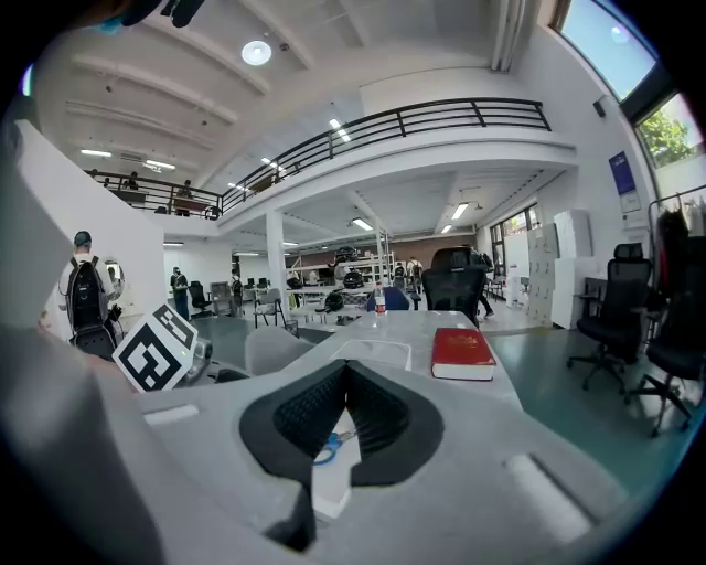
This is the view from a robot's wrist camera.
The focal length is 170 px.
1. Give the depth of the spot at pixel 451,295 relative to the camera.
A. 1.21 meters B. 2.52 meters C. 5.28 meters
A
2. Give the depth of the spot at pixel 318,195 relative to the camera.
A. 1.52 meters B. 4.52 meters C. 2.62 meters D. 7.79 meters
C
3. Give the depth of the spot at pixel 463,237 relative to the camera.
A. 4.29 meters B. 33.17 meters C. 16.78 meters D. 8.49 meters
A
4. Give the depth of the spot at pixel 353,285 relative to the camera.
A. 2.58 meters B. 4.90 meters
A
